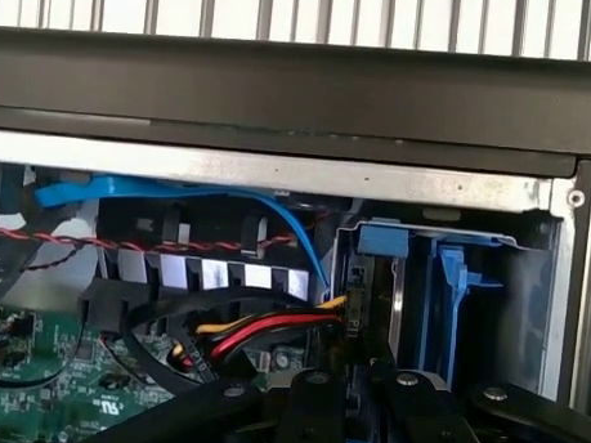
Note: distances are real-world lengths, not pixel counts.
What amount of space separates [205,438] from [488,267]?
13.7 cm

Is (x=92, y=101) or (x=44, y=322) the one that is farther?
(x=44, y=322)

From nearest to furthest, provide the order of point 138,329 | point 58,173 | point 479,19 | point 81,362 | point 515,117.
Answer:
point 515,117 < point 58,173 < point 138,329 < point 479,19 < point 81,362

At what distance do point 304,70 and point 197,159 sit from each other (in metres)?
0.043

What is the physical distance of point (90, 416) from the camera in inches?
13.27

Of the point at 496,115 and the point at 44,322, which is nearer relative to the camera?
the point at 496,115

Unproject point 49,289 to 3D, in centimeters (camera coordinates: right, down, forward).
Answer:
(-16.6, 4.5, 34.7)

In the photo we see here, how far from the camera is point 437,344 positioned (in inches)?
8.03

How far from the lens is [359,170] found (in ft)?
0.500

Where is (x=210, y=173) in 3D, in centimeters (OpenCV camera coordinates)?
(-2.7, -1.5, 16.0)

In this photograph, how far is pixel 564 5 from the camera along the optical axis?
30.5 centimetres

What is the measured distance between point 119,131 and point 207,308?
0.343 feet

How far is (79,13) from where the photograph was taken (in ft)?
1.154

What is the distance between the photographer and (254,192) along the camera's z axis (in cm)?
20.0

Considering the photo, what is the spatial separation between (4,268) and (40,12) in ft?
0.801

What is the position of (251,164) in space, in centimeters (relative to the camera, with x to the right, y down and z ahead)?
(-1.3, -1.8, 15.8)

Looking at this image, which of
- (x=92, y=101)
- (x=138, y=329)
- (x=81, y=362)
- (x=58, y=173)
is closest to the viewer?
(x=92, y=101)

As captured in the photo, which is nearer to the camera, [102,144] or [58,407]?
[102,144]

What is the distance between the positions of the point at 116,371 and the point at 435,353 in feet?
0.716

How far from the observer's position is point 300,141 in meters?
0.155

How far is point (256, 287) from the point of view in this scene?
23.5cm

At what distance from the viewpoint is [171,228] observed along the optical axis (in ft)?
0.744

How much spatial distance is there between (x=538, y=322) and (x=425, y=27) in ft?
0.729
